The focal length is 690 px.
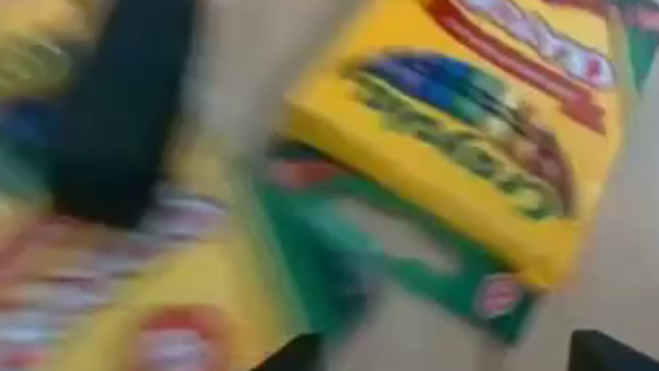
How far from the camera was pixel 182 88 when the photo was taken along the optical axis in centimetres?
13.8

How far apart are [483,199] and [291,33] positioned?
0.062 metres

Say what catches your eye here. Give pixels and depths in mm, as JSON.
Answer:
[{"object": "yellow-and-green crayon box", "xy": [470, 84], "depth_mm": 164}]

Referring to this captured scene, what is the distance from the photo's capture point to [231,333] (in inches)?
5.11

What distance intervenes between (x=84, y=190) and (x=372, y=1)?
8.2cm

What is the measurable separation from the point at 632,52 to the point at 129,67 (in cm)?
13.3

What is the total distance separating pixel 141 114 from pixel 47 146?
1.7 cm

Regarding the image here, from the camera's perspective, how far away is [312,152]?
6.15 inches

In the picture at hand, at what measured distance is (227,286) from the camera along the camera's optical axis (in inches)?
5.31

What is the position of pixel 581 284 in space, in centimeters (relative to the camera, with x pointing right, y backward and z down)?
(5.8, -15.4, 2.3)

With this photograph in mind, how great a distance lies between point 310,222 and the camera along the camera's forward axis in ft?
0.484

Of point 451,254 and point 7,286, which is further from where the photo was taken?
point 451,254

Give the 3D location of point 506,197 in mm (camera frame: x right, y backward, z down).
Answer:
(39, -152, 3)

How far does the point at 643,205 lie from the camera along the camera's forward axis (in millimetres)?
170

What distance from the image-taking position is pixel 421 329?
141mm

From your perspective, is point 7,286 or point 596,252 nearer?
point 7,286

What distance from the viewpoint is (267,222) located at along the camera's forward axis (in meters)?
0.145
